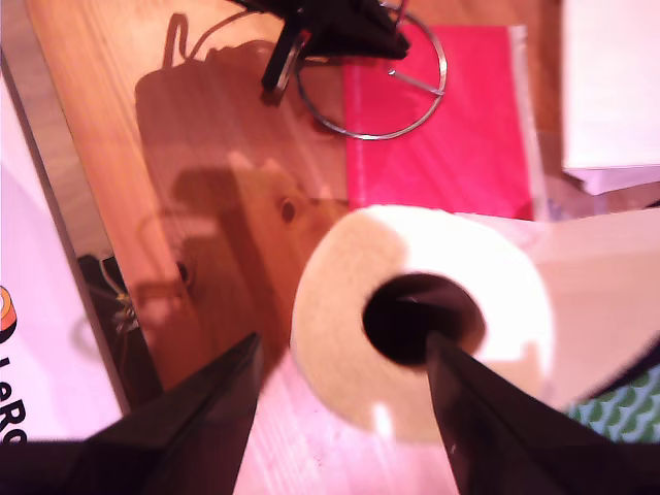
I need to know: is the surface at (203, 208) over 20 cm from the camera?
Yep

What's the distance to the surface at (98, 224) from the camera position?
Around 38.5 cm.

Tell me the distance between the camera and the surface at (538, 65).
Maybe 43.6 cm.

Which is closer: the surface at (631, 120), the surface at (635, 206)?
The surface at (631, 120), I think.

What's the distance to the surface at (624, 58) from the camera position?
The camera is 37.0 cm from the surface at (624, 58).

